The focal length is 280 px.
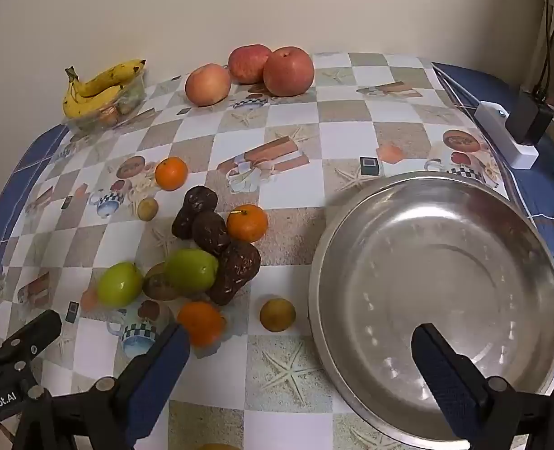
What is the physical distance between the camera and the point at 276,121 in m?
0.342

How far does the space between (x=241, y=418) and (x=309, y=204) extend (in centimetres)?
20.2

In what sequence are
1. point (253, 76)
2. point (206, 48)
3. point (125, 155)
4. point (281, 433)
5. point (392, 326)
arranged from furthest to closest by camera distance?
point (206, 48), point (253, 76), point (125, 155), point (392, 326), point (281, 433)

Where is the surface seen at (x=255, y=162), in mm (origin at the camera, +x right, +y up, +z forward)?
(-25, 71, 311)

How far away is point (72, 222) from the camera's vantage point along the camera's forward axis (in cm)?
32.6

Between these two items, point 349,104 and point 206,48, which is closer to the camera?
point 349,104

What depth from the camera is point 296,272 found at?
23.4 centimetres

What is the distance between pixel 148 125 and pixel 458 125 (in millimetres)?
468

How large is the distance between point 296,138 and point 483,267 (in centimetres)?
24.7

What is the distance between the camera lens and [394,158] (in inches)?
11.16

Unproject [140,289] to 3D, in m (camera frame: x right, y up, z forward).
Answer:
(-0.130, -0.058, 0.235)

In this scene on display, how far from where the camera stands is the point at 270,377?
0.615ft

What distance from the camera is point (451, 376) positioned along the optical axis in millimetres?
64

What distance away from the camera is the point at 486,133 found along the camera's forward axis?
11.73 inches

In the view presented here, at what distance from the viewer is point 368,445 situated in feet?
0.474

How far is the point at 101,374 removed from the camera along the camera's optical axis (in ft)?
0.662

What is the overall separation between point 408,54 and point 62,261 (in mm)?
674

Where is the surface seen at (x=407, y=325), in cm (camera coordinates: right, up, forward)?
(10.3, -7.8, 19.1)

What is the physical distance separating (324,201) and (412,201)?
0.283 ft

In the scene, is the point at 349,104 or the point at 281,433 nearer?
the point at 281,433

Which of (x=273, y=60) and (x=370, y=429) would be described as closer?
(x=370, y=429)

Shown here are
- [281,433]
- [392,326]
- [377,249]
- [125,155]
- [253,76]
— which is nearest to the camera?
[281,433]

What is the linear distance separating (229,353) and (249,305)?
0.044m
